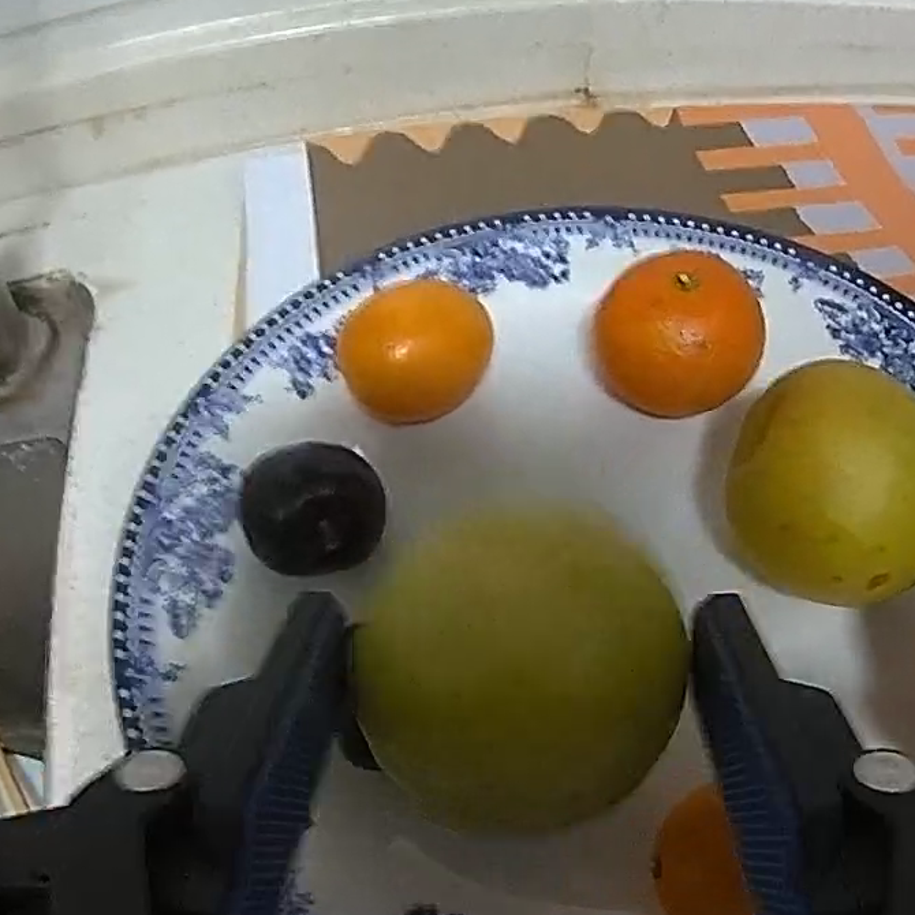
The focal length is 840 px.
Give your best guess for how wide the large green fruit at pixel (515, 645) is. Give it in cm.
4.2
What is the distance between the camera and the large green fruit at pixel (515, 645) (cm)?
9.1
